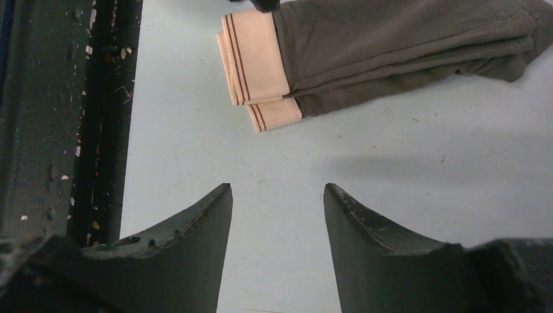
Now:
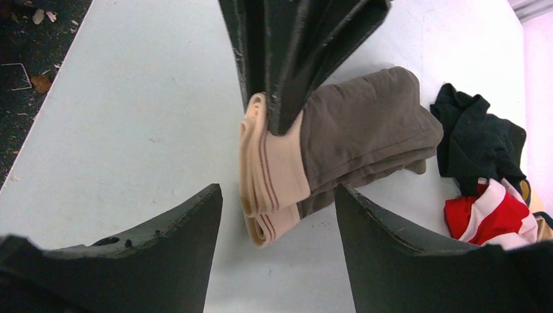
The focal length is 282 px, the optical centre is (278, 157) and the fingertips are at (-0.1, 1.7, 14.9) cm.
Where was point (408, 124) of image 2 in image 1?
[464, 13]
